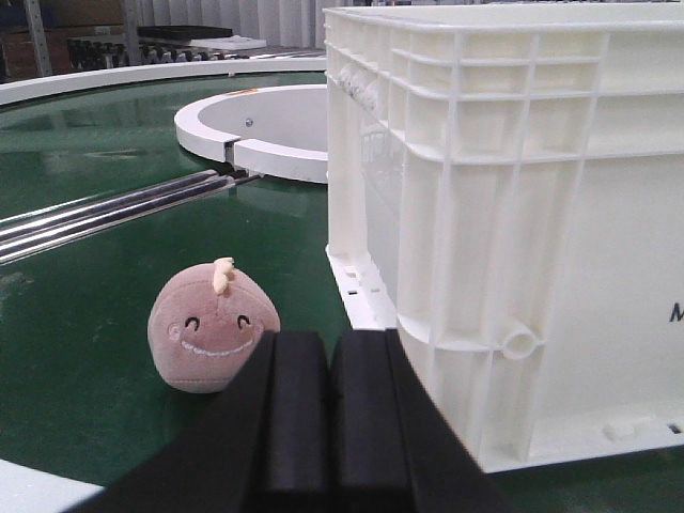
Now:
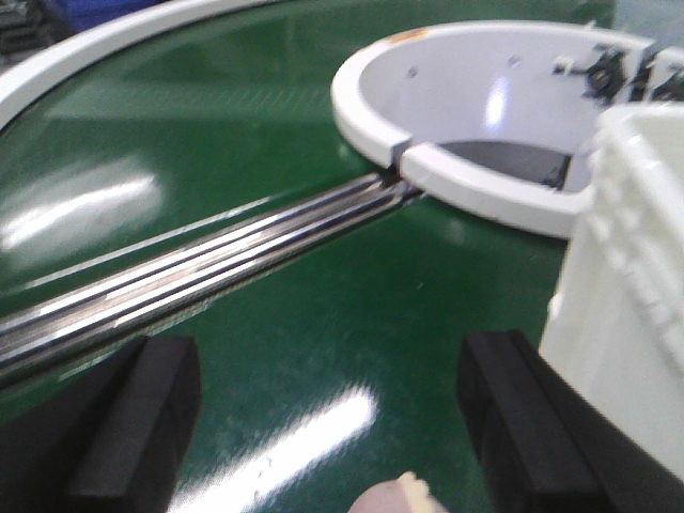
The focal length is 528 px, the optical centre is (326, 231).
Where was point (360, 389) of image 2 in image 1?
hidden
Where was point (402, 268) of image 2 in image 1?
[232, 215]
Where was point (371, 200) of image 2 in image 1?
[208, 183]
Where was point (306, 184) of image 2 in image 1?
[149, 178]
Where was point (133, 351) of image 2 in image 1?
on the gripper
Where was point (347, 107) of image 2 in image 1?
[187, 126]
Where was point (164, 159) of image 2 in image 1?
[10, 172]
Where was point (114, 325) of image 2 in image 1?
out of view
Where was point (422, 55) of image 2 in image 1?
[257, 108]
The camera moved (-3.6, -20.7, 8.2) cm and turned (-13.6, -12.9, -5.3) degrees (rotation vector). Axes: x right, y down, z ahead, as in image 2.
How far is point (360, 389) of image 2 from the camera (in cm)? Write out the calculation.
Same point in image 1: hidden, so can't triangulate
Depth ≈ 41.5 cm
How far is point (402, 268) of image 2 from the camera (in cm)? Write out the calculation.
Same point in image 1: (232, 215)
Lens distortion: small
Corrected for the turn = (232, 215) rotated by (13.6, 12.9, 5.3) degrees = (359, 84)
Disparity in y = 84 - 268 = -184 px
Pixels from centre = 84 - 231 = -147 px
Depth = (focal length · move down - pixels from centre · move ahead) / disparity = (528 · (-20.7) - (-147) · 8.2) / (-184) = (-10929.6 - (-1205.4)) / (-184) = -9724.2 / (-184) = 52.8 cm
